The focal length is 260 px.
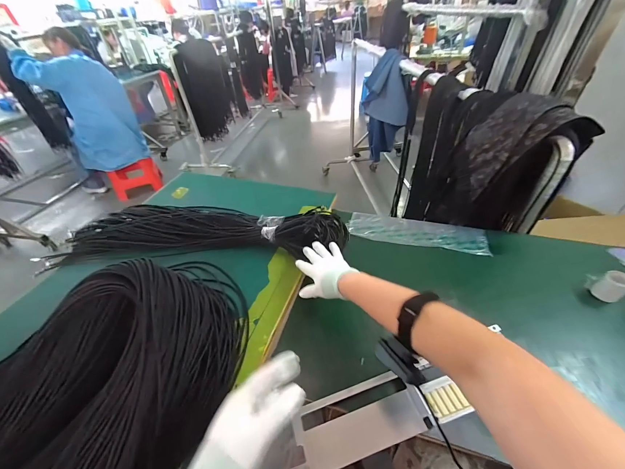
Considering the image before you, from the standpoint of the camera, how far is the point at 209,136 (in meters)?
2.367

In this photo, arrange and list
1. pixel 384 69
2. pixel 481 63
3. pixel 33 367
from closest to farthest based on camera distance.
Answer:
1. pixel 33 367
2. pixel 384 69
3. pixel 481 63

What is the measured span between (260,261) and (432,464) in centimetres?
50.9

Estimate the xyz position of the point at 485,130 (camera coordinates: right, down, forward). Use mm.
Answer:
(406, -245, 620)

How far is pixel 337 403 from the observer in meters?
0.424

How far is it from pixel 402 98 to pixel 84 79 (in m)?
2.225

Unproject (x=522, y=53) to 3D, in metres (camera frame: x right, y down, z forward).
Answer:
(0.757, -0.650, 0.947)

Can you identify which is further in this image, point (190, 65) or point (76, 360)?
point (190, 65)

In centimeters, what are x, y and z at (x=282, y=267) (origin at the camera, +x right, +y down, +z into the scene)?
(-7.0, 7.7, 60.6)

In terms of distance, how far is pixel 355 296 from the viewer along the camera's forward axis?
426 millimetres

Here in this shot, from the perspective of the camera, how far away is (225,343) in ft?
1.501

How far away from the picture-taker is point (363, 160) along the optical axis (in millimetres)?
2467

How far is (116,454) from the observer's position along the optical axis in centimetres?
31.6

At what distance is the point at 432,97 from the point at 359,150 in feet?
5.288

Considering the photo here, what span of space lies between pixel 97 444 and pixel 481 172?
82.3 cm

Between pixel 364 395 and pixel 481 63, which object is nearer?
pixel 364 395

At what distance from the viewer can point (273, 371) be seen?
1.037 ft

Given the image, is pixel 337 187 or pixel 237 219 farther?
pixel 337 187

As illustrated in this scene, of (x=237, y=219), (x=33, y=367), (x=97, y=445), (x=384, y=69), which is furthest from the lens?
(x=384, y=69)

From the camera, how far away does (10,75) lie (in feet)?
5.779

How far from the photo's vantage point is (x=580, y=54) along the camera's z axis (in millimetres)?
794

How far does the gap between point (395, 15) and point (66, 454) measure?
2.362m

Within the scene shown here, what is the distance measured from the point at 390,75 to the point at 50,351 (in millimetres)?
1460
